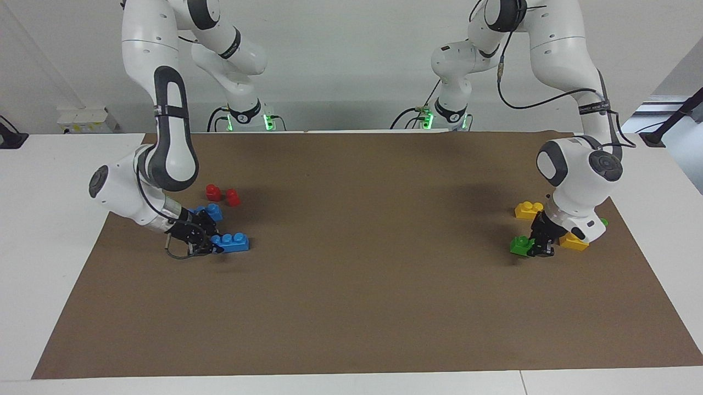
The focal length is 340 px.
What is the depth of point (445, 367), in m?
0.79
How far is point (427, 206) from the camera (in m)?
1.07
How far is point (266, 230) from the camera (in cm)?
100.1
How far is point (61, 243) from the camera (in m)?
0.96
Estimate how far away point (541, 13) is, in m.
0.75
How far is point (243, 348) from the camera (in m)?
0.81
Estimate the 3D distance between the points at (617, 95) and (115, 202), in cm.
244.1
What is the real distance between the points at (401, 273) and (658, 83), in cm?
205.1
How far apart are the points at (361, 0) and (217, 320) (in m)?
1.38
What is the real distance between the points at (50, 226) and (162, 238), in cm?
34.2
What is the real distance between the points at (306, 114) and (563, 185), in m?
1.49
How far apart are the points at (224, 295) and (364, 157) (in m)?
0.62
